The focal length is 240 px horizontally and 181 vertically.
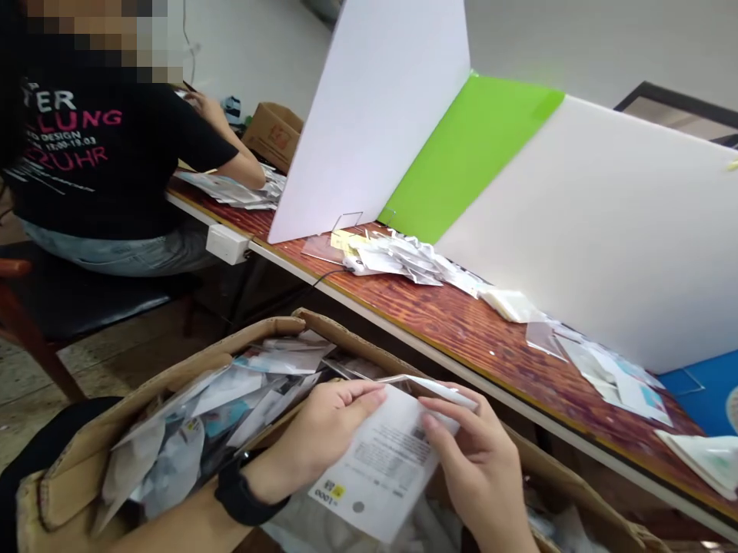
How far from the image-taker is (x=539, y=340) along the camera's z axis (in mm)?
669

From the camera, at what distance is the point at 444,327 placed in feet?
1.696

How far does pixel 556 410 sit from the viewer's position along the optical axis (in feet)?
1.437

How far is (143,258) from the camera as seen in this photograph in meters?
0.550

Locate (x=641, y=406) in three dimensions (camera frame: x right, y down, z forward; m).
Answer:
(0.604, 0.382, 0.567)

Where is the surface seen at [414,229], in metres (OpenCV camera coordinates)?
(0.171, -0.237, 0.923)

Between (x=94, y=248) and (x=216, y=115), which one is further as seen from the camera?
(x=216, y=115)

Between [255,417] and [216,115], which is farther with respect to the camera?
[216,115]

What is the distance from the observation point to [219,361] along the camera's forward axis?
0.371 metres

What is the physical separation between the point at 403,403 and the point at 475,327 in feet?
1.320

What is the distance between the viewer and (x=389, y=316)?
1.570 feet

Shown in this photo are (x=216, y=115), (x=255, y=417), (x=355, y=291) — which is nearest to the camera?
(x=255, y=417)

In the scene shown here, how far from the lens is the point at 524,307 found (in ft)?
2.386

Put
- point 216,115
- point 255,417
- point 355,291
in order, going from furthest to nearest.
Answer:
point 216,115, point 355,291, point 255,417

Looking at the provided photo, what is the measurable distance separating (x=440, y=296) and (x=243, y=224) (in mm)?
537

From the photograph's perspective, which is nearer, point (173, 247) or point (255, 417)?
point (255, 417)

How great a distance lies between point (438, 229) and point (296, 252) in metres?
0.558

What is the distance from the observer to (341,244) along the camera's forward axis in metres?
0.667

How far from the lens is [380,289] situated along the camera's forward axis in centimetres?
54.6

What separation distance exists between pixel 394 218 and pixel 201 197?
2.119 ft

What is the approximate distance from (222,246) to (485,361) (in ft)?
2.042

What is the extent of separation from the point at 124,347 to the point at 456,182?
140.9 centimetres

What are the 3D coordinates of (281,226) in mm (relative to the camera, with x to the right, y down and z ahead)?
(-173, -132, 467)
